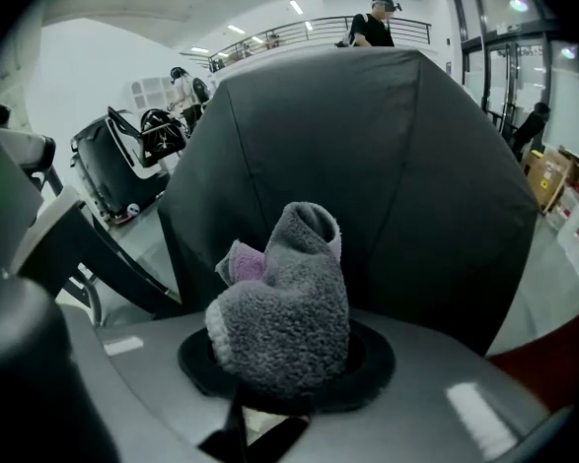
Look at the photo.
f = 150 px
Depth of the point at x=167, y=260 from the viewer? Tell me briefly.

Close to 60.9cm.

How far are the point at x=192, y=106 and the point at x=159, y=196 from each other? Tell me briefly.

Estimated: 140.1cm.

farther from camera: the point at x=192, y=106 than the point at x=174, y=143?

Yes.

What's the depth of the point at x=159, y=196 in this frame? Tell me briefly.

131.4cm or so.

